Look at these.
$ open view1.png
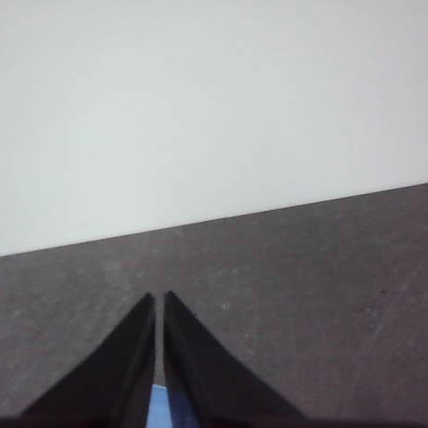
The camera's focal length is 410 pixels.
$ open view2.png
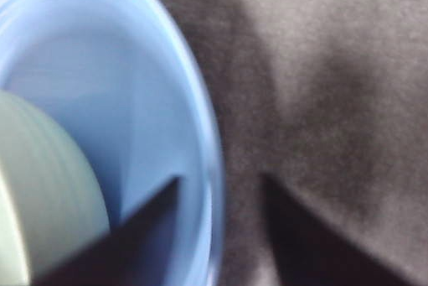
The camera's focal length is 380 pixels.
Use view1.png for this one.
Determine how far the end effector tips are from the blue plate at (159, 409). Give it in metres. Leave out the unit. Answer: 0.314
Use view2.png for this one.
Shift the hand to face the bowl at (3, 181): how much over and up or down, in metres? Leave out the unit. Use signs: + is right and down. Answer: (-0.067, -0.005)
